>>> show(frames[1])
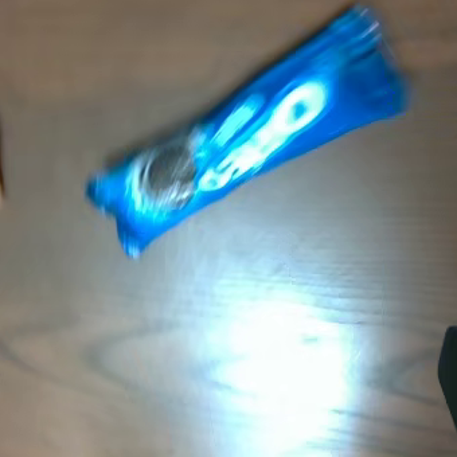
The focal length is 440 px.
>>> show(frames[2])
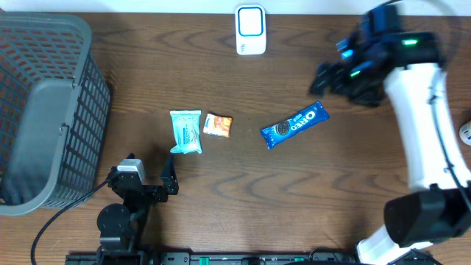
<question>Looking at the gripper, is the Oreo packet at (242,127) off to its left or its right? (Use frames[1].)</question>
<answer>right</answer>
